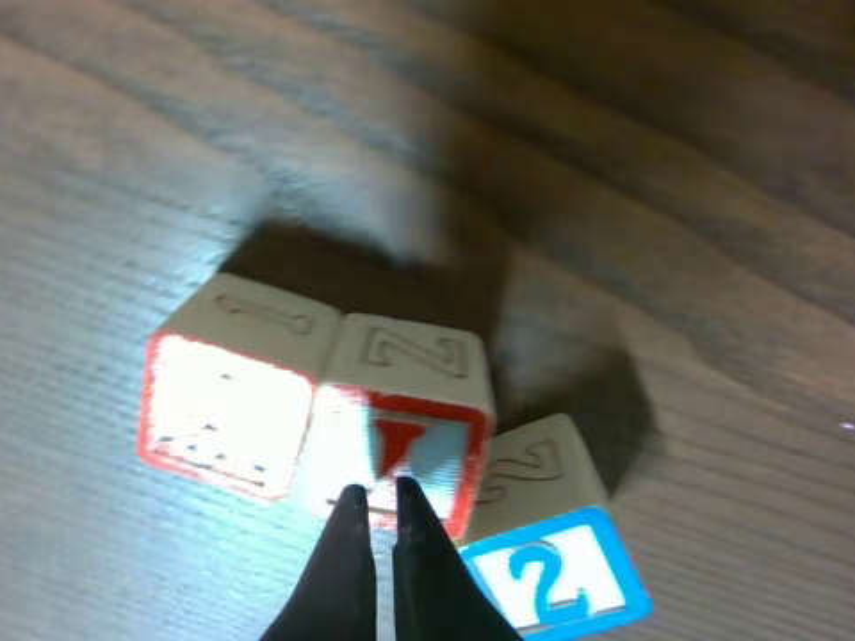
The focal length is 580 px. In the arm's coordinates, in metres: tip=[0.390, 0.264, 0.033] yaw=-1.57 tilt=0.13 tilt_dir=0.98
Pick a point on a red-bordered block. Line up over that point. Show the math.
Red-bordered block: pixel (405, 419)
Going straight down, the gripper lands at: (383, 409)
Offset right in the picture ~ 0.006 m
Offset up in the picture ~ 0.015 m
Picture right, in the arm's axes = (cos(yaw), sin(yaw)) = (cos(-1.57), sin(-1.57)) = (0.001, -1.000)
Picture up, in the arm's axes = (-sin(yaw), cos(yaw)) = (1.000, 0.001)
Move = offset right * picture right + offset up * picture up = 0.006 * (0.001, -1.000) + 0.015 * (1.000, 0.001) = (0.015, -0.006) m
New position = tip + move = (0.390, 0.264) + (0.015, -0.006) = (0.405, 0.258) m
Length of the move = sqrt(0.015**2 + (-0.006)**2) = 0.016 m
Lined up before moving (within 0.02 m)? 0.016 < 0.02, so yes
